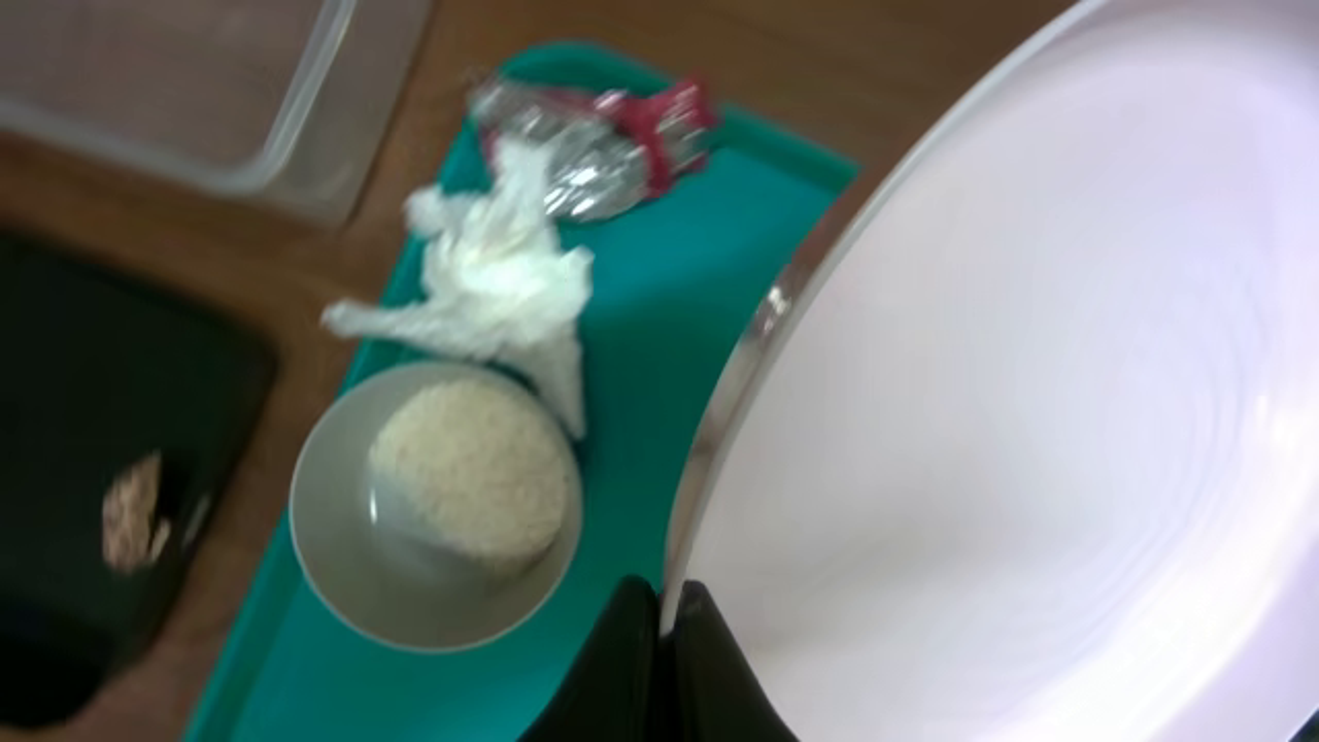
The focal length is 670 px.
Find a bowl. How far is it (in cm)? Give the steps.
Location: (400, 588)
Edges: (289, 507), (580, 507)
Span in the image = 580 − 289 = 291 px
True span ≈ 12.0 cm
Depth = focal length × true span / span in the image = 670 × 12.0 / 291 = 27.6 cm
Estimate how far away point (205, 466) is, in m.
0.32
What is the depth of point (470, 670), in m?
0.32
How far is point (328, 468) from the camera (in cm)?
29.1
